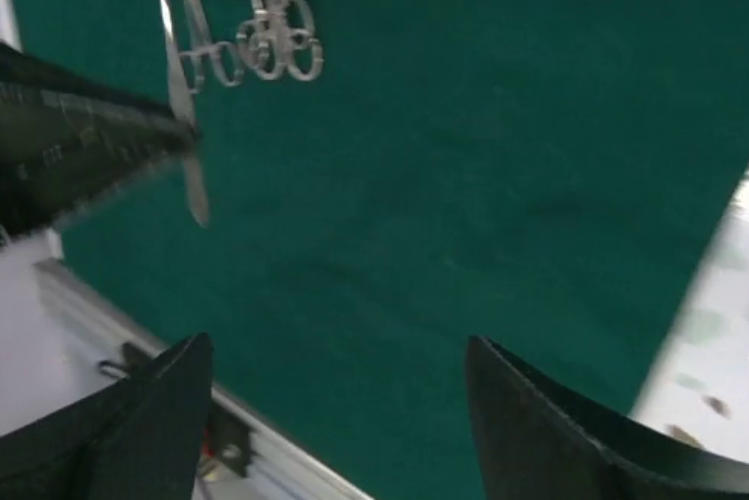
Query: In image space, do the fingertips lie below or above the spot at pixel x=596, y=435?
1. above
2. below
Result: 1.
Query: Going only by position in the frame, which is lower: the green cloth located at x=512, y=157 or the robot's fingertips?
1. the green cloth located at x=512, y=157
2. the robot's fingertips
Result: 2.
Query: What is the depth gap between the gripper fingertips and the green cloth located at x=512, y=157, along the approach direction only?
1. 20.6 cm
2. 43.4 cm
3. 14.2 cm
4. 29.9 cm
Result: 3.
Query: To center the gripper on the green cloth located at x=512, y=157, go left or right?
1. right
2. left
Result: 1.
